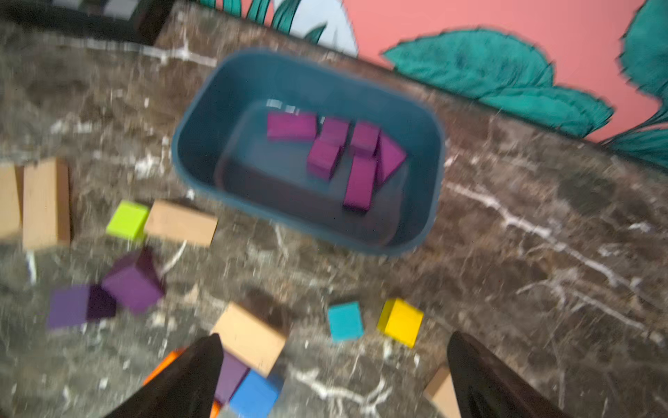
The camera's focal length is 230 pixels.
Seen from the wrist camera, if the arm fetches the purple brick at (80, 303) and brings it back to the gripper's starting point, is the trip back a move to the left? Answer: no
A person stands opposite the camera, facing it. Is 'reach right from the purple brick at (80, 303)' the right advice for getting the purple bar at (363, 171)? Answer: no
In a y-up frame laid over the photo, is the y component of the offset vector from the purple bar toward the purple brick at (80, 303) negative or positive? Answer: negative
